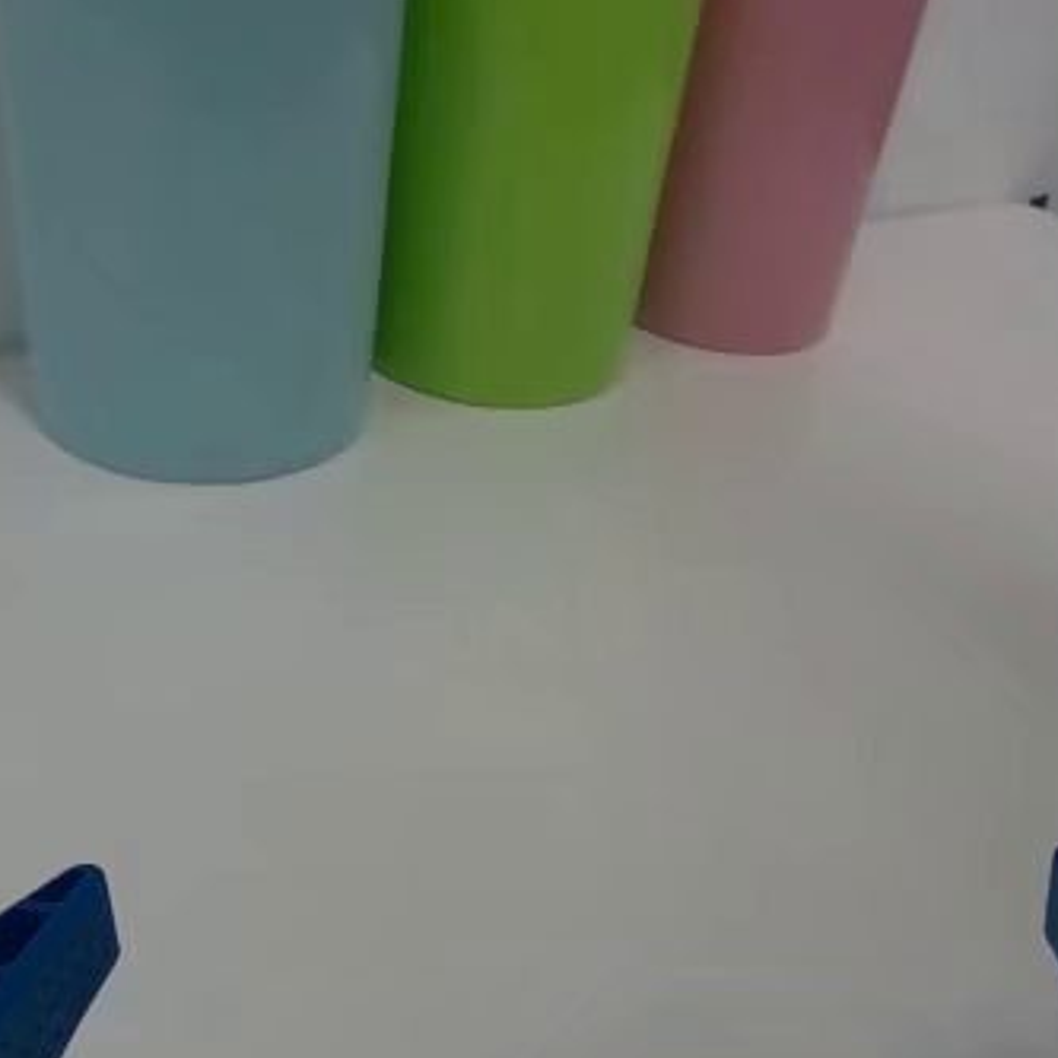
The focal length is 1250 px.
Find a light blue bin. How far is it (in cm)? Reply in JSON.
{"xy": [198, 112], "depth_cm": 44.5}
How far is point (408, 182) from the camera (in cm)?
57.9
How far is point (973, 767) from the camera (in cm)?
45.8
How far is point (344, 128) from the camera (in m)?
0.482
